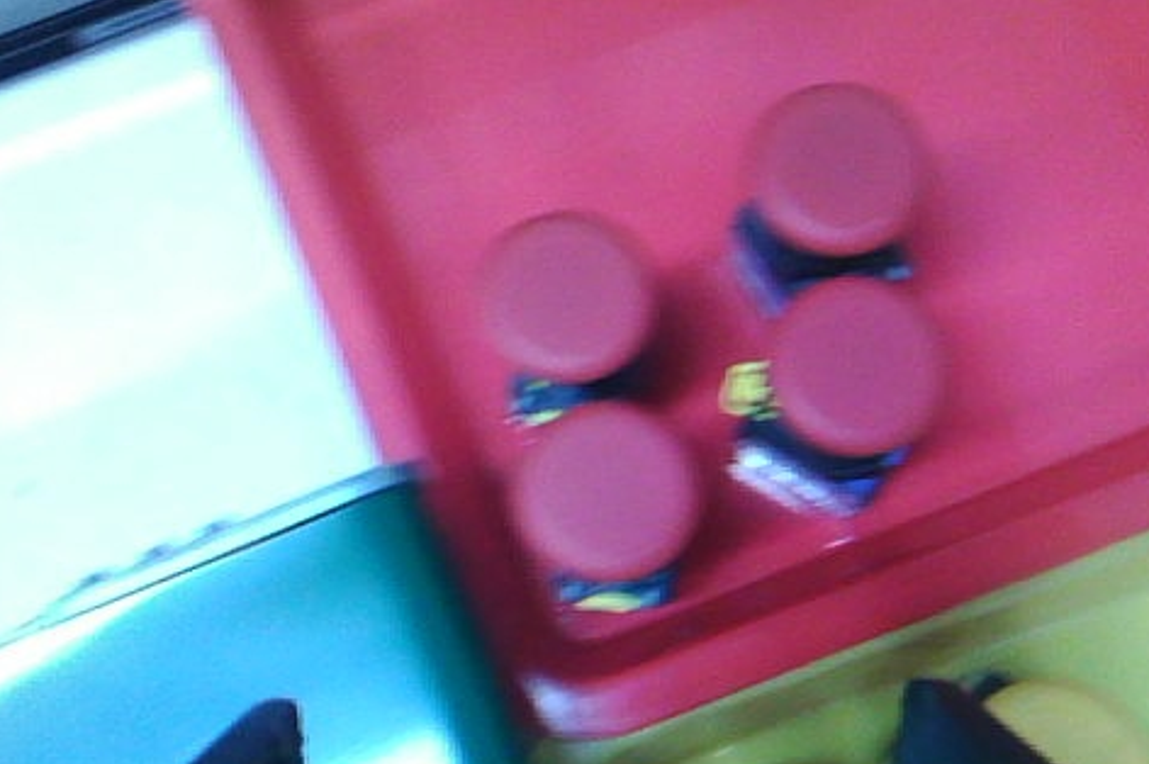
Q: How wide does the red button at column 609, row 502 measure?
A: About 0.037 m.
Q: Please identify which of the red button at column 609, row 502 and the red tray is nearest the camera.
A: The red button.
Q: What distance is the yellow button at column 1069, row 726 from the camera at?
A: About 0.233 m.
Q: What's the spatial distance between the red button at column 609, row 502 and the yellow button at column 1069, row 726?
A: About 0.099 m.
